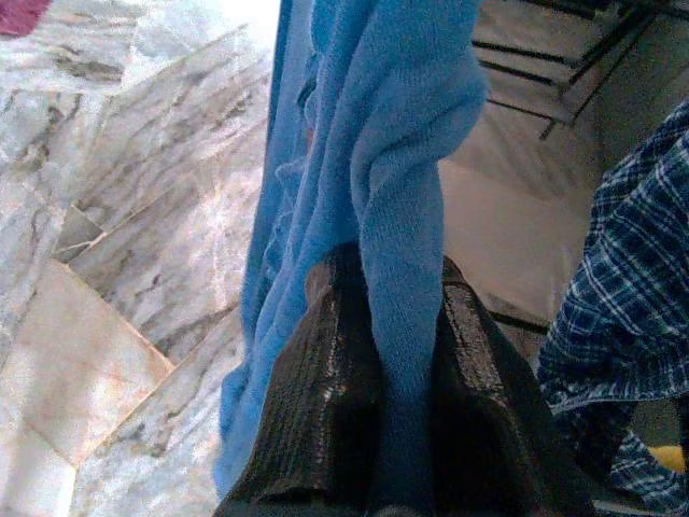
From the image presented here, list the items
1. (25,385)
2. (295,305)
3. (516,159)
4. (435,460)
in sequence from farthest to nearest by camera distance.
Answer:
(516,159) → (25,385) → (295,305) → (435,460)

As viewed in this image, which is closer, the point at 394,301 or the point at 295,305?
the point at 394,301

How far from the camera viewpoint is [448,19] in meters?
0.063

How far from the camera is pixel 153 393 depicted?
725mm

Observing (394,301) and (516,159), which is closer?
(394,301)

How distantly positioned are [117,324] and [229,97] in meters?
0.598

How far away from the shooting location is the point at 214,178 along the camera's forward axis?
37.23 inches

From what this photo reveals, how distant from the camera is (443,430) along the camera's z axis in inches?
2.38

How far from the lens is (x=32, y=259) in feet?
2.663

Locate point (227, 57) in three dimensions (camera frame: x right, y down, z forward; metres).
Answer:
(-0.302, -0.508, 1.136)

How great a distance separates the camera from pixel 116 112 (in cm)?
100.2

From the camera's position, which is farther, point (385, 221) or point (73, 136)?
point (73, 136)

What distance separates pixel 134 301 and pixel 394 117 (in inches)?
32.82

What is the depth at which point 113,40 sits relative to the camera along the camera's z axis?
1118mm

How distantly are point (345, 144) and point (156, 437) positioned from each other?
0.755 metres

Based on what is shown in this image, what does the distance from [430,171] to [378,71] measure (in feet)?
0.059

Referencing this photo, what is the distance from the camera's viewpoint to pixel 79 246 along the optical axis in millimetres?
835

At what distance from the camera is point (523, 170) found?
1.057 meters

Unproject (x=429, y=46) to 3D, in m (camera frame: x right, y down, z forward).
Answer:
(0.013, -0.030, 0.064)

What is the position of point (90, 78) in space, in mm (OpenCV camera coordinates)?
(-605, -418, 1045)

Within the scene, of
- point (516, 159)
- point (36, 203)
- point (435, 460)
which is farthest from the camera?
point (516, 159)

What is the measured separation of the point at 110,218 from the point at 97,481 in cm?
47.6

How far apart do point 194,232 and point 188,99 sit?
0.376 metres
